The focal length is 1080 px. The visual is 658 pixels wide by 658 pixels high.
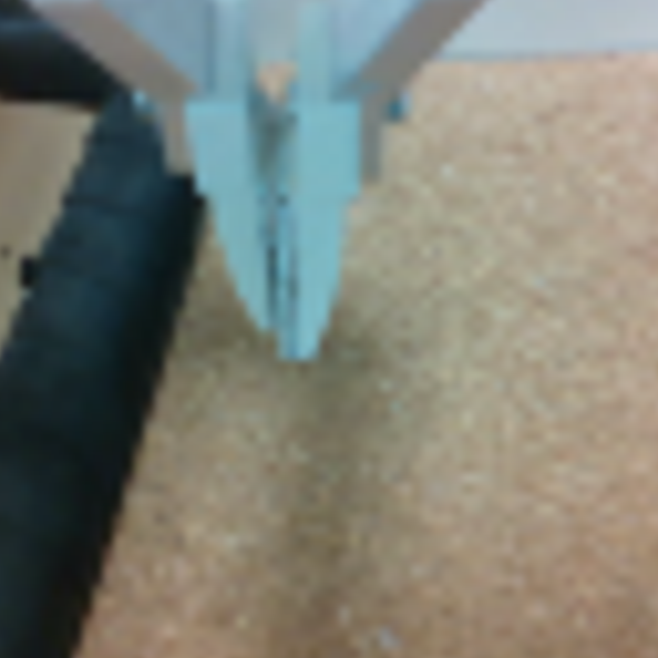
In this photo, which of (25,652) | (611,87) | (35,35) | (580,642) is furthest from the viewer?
(611,87)

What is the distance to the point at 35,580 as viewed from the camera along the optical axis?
191 mm

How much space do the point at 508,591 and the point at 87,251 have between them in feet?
0.589

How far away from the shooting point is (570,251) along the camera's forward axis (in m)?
0.407

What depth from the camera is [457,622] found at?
33.1 centimetres

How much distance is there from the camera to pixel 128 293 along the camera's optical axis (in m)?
0.220

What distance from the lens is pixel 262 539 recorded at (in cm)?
36.0

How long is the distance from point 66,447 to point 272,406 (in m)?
0.193

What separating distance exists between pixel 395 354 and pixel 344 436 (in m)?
0.038

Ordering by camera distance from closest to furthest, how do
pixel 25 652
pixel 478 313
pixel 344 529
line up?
pixel 25 652
pixel 344 529
pixel 478 313

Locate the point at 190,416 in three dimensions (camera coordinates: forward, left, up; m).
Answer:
(0.395, 0.051, -0.032)

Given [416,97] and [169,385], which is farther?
[416,97]

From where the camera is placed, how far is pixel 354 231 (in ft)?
1.427

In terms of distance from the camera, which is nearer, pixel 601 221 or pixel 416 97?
pixel 601 221

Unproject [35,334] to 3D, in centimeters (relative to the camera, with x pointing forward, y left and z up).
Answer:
(21.4, 5.8, -0.1)

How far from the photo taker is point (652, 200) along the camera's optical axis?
41.3cm

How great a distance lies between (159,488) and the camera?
37.9 cm

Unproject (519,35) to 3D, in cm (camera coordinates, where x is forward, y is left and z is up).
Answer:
(47.1, -8.3, 12.9)

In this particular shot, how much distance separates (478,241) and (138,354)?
0.230 meters

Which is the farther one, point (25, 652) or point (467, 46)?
point (467, 46)

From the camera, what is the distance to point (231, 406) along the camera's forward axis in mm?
395

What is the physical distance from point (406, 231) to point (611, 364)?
0.332 feet

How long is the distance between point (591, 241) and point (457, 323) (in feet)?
0.199
